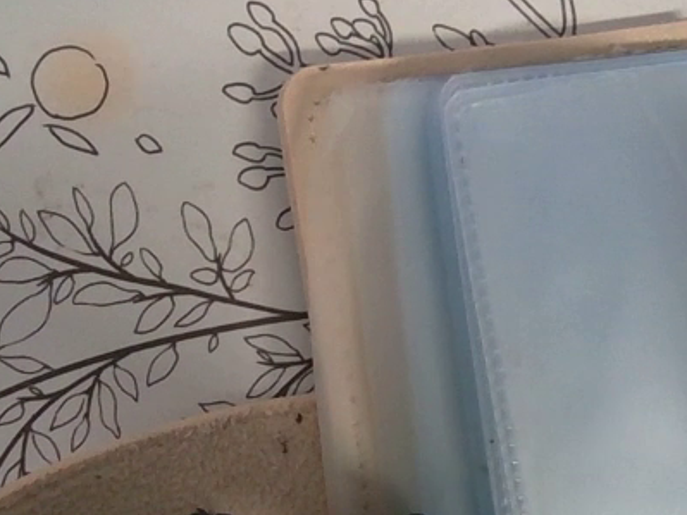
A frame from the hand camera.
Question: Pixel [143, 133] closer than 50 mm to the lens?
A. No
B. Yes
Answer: A

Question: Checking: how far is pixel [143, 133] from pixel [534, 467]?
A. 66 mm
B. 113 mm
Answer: A

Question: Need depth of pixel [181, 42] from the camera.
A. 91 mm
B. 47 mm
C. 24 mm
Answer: A

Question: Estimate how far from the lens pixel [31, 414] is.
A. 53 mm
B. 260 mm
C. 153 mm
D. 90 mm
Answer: D

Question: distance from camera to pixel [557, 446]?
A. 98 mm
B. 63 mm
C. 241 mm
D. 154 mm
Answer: A

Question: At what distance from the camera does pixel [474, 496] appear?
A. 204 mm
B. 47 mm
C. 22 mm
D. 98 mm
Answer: D

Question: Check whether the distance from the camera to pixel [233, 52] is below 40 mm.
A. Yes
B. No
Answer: B

